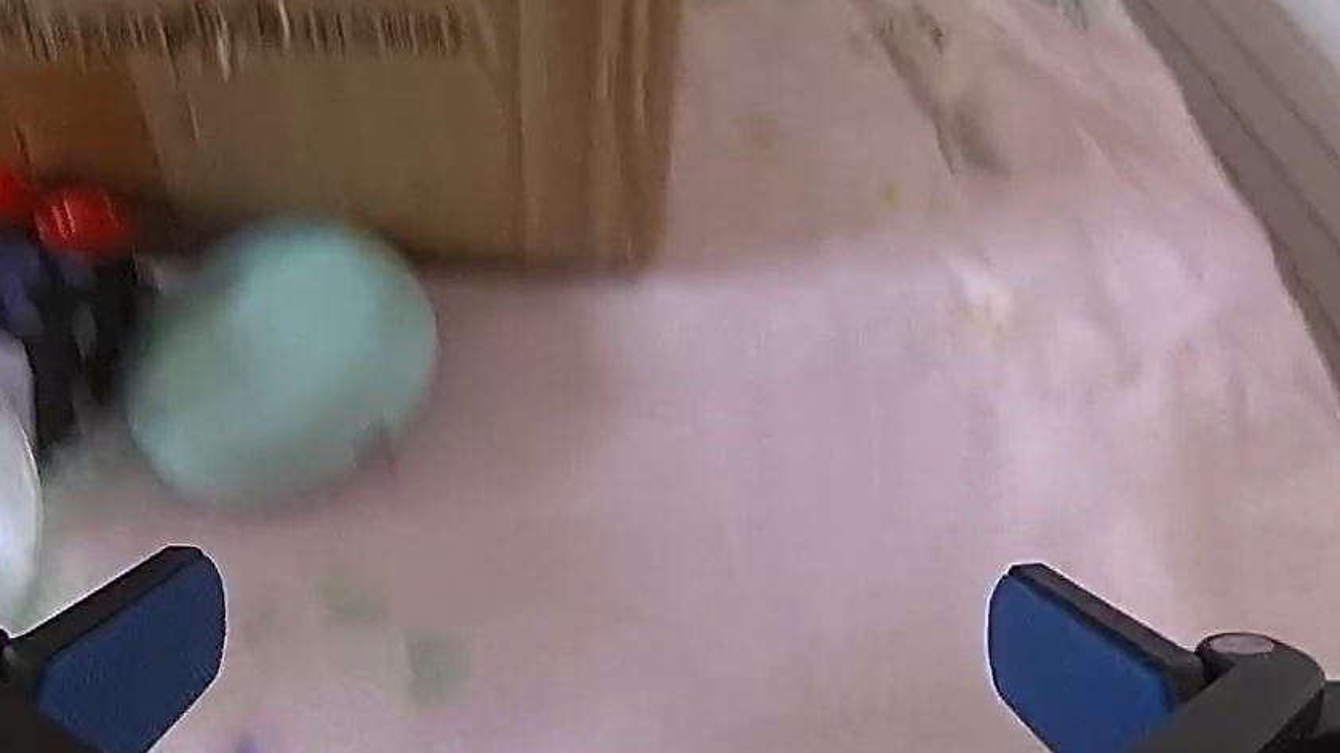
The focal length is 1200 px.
> I need to know whether the teal ball is narrow enough for fingers that open to 44 millimeters. Is it?
no
> With respect to the picture, does the cardboard box at (139, 58) head down or up to reach the teal ball?
down
> Which side of the image should the teal ball move toward to become horizontally centred?
right
